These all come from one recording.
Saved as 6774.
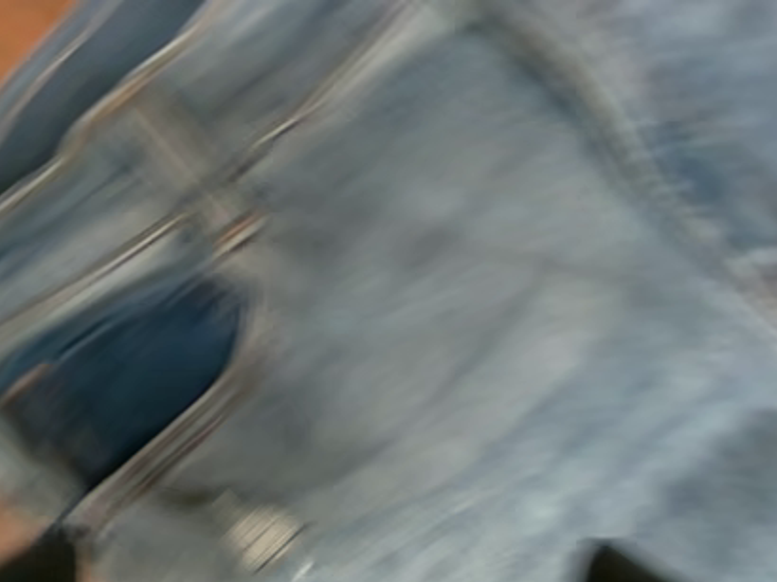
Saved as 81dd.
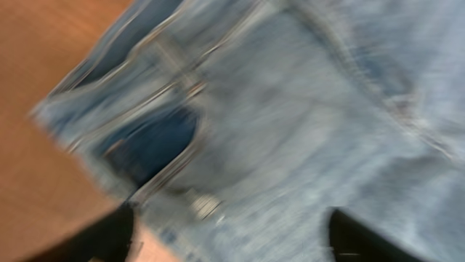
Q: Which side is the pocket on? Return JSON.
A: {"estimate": "left"}
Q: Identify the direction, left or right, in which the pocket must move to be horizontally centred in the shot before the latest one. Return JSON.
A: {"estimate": "right"}
